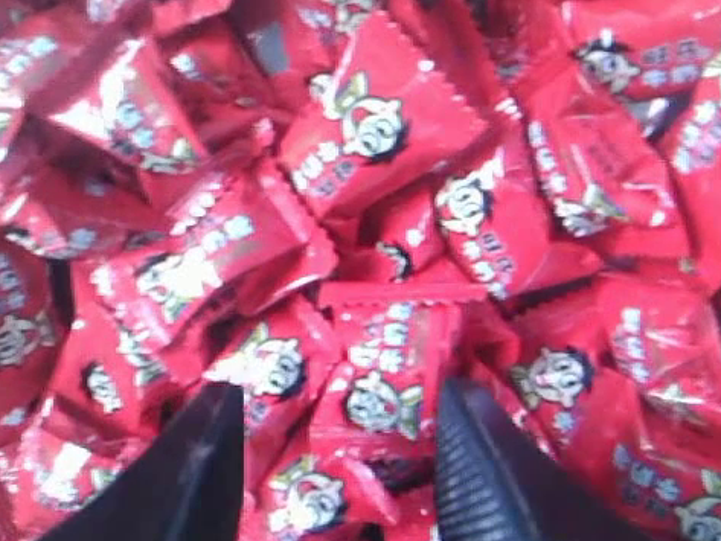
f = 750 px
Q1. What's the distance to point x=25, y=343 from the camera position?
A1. It's 17.0 centimetres away.

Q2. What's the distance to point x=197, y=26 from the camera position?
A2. It's 15.7 centimetres away.

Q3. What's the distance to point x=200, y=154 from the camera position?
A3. It's 14.1 centimetres away.

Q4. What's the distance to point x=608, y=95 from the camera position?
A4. It's 13.5 centimetres away.

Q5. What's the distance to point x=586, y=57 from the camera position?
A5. It's 13.4 centimetres away.

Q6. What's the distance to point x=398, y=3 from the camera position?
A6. It's 13.3 centimetres away.

